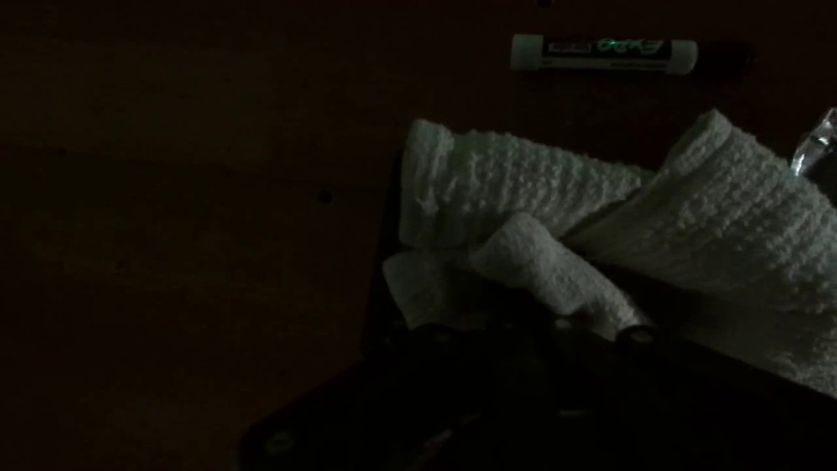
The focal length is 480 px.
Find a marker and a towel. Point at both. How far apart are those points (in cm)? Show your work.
Marker: pixel (672, 56), depth ≈ 23.9 cm
Towel: pixel (716, 224), depth ≈ 14.3 cm
Offset in the image plane ≈ 9.4 cm
Depth offset = 23.9 − 14.3 = 9.6 cm
Distance = √(offset in the image plane² + depth offset²) = √(9.4² + 9.6²) = 13.4 cm
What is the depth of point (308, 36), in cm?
29.3
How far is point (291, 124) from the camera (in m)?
0.308
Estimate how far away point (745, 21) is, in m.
0.249
